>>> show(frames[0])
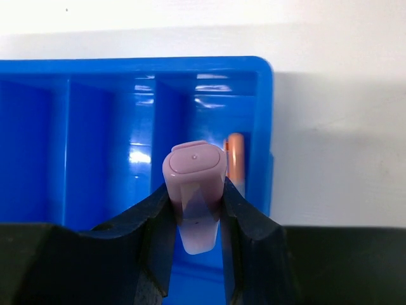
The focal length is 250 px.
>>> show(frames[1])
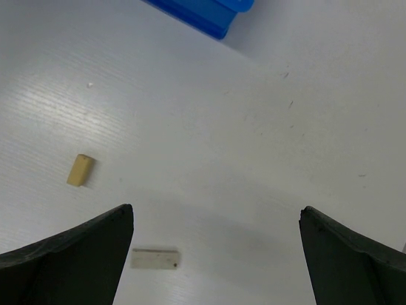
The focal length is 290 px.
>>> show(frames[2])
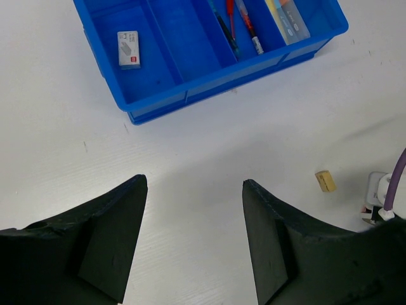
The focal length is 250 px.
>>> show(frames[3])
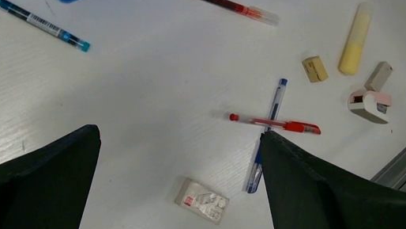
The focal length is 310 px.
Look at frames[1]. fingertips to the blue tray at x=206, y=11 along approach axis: 23.6 centimetres
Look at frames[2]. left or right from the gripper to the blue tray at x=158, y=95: left
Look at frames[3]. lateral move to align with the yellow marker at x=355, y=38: right by 24.5 centimetres
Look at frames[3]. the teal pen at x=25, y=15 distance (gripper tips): 22.0 centimetres
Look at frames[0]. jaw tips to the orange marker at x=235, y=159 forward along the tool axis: 5.4 centimetres
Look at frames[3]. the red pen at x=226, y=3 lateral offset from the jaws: right by 4.7 centimetres
